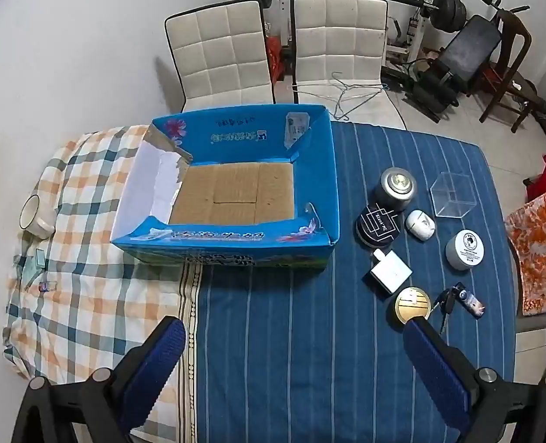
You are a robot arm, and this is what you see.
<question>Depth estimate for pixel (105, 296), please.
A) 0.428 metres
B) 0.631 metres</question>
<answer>A</answer>
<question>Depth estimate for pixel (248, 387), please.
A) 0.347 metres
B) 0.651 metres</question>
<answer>A</answer>
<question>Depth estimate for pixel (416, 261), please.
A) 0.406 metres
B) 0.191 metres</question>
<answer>A</answer>
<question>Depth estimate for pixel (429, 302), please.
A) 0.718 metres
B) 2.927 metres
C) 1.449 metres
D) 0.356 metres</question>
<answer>D</answer>
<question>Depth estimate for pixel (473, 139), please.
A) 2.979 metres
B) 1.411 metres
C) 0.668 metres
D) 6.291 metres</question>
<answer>B</answer>
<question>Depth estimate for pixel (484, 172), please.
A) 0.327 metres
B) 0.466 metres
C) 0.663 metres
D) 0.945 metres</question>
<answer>B</answer>
